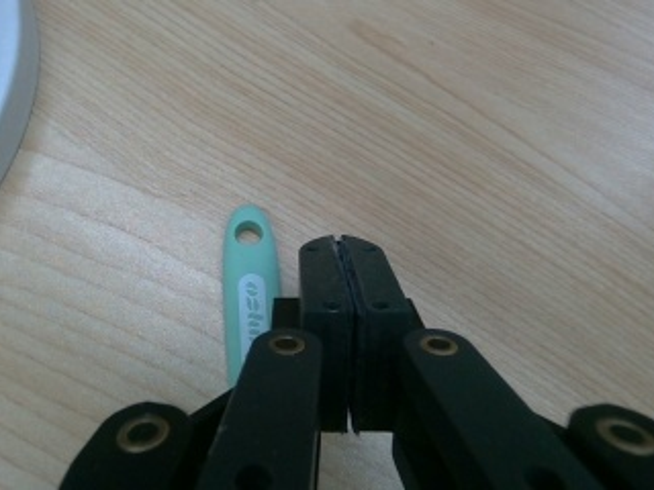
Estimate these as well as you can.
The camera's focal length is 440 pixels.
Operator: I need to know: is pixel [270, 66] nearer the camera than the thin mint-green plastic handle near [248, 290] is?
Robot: No.
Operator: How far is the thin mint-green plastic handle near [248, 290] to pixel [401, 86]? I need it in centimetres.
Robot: Roughly 8.8 cm.
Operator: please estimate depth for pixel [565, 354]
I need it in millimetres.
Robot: Roughly 129 mm.
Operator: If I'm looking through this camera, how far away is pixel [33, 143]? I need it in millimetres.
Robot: Roughly 125 mm.
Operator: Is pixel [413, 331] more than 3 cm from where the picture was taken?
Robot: Yes.
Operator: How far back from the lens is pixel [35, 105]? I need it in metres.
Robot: Roughly 0.130 m.
